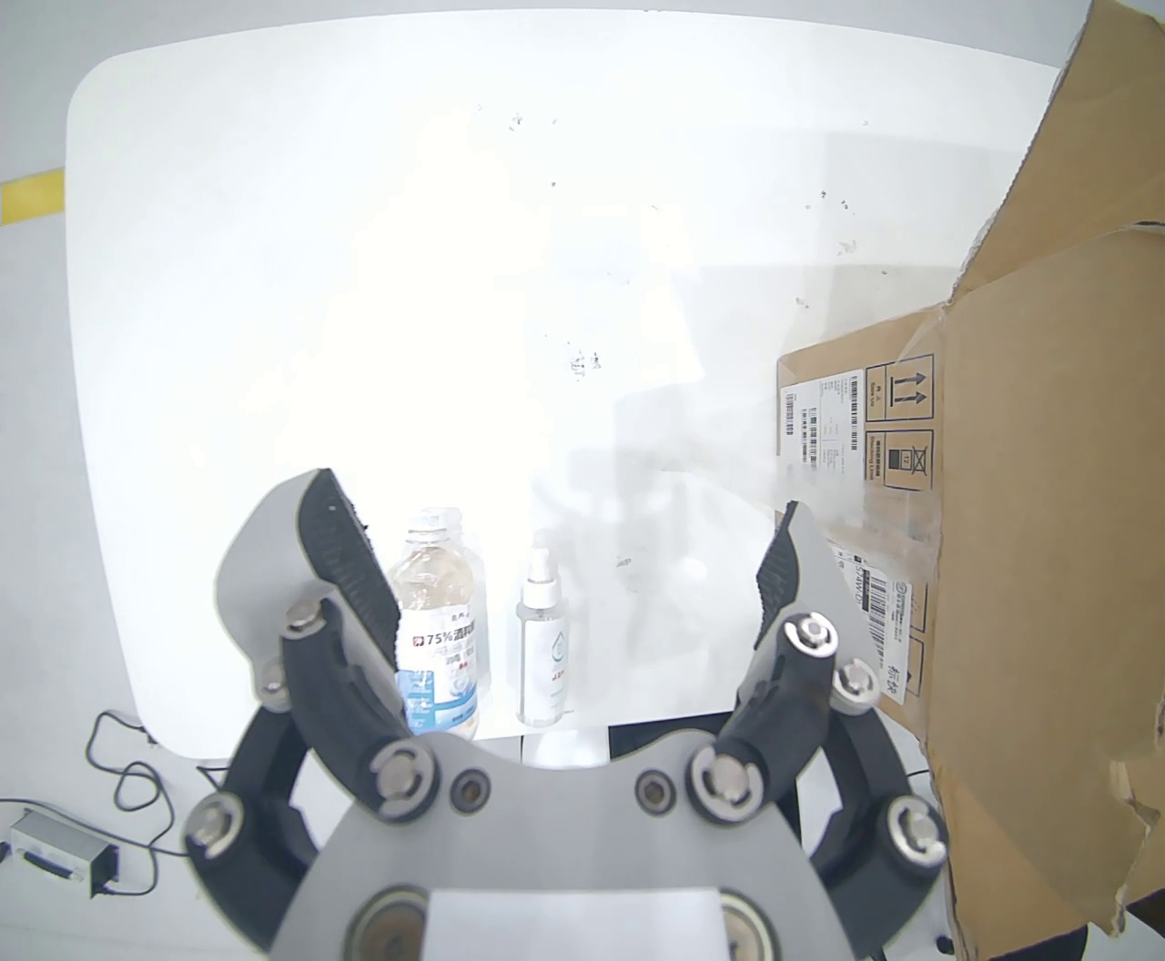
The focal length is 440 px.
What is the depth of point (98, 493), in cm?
32.7
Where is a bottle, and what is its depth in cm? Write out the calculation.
Pixel: (540, 612)
Edges: (541, 547), (543, 726)
Apparent span = √((543 - 541)² + (726 - 547)²) = 179 px
Physical span ≈ 14.2 cm
Depth = focal length · physical span / apparent span = 440 · 14.2 / 179 = 34.9 cm
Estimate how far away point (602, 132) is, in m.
0.33
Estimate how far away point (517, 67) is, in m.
0.32
